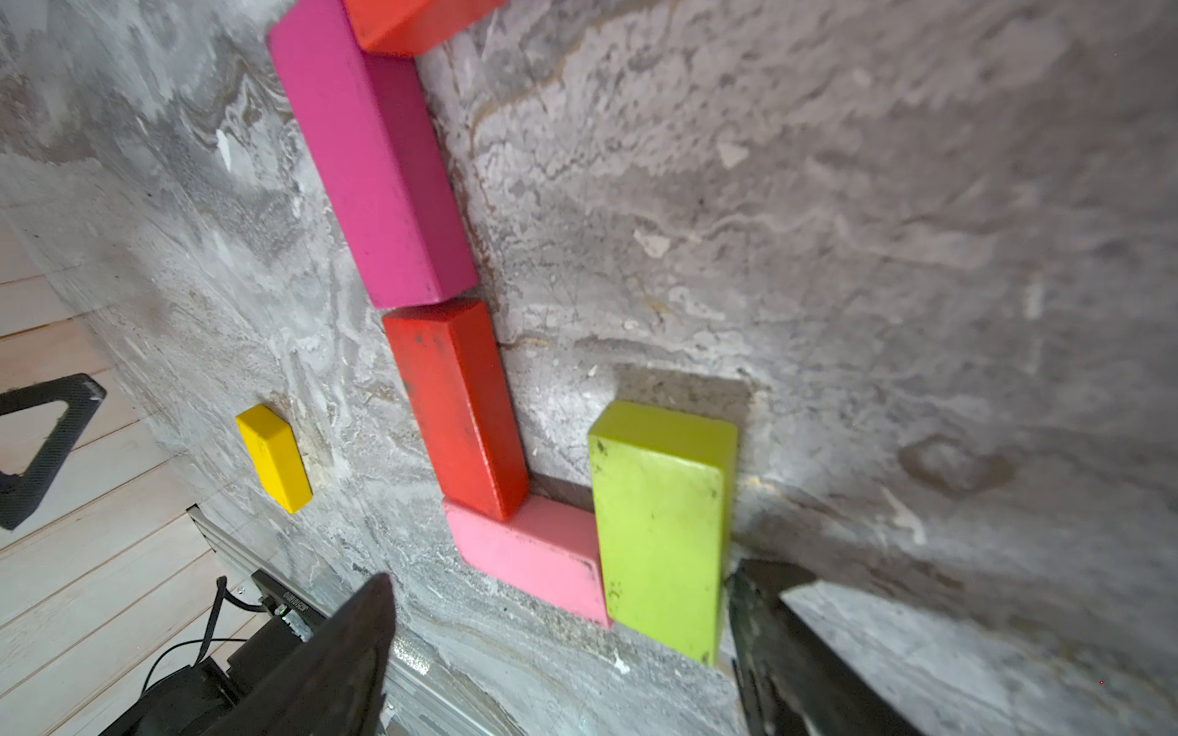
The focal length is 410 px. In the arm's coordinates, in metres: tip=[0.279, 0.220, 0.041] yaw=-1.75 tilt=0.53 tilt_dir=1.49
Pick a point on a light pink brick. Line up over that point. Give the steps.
Light pink brick: pixel (530, 555)
Spot straight below the gripper: (598, 546)
Gap right in the picture ≈ -0.022 m
Gap up in the picture ≈ -0.018 m
Picture right, in the arm's axes = (cos(yaw), sin(yaw)) = (cos(-1.75), sin(-1.75)) = (-0.178, -0.984)
Picture up, in the arm's axes = (-sin(yaw), cos(yaw)) = (0.984, -0.178)
Move = gap right × picture right + gap up × picture up = -0.022 × (-0.178, -0.984) + (-0.018) × (0.984, -0.178) = (-0.014, 0.025) m
New position = tip + move = (0.279, 0.220) + (-0.014, 0.025) = (0.265, 0.245) m
Distance to move = √((-0.014)² + 0.025²) = 0.029 m
Lined up before the move (within 0.02 m)? 0.029 ≥ 0.02, so no
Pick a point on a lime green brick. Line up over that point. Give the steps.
Lime green brick: pixel (658, 530)
Spot straight below the gripper: (598, 546)
Gap right in the picture ≈ 0.015 m
Gap up in the picture ≈ 0.015 m
Picture right, in the arm's axes = (cos(yaw), sin(yaw)) = (cos(-1.75), sin(-1.75)) = (-0.178, -0.984)
Picture up, in the arm's axes = (-sin(yaw), cos(yaw)) = (0.984, -0.178)
Move = gap right × picture right + gap up × picture up = 0.015 × (-0.178, -0.984) + 0.015 × (0.984, -0.178) = (0.012, -0.017) m
New position = tip + move = (0.279, 0.220) + (0.012, -0.017) = (0.291, 0.203) m
Distance to move = √(0.012² + (-0.017)²) = 0.021 m
Lined up before the move (within 0.02 m)? 0.021 ≥ 0.02, so no
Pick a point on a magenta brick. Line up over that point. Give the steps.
Magenta brick: pixel (377, 160)
Spot straight below the gripper: (598, 546)
Gap right in the picture ≈ -0.055 m
Gap up in the picture ≈ 0.083 m
Picture right, in the arm's axes = (cos(yaw), sin(yaw)) = (cos(-1.75), sin(-1.75)) = (-0.178, -0.984)
Picture up, in the arm's axes = (-sin(yaw), cos(yaw)) = (0.984, -0.178)
Move = gap right × picture right + gap up × picture up = -0.055 × (-0.178, -0.984) + 0.083 × (0.984, -0.178) = (0.091, 0.039) m
New position = tip + move = (0.279, 0.220) + (0.091, 0.039) = (0.370, 0.259) m
Distance to move = √(0.091² + 0.039²) = 0.099 m
Lined up before the move (within 0.02 m)? 0.099 ≥ 0.02, so no
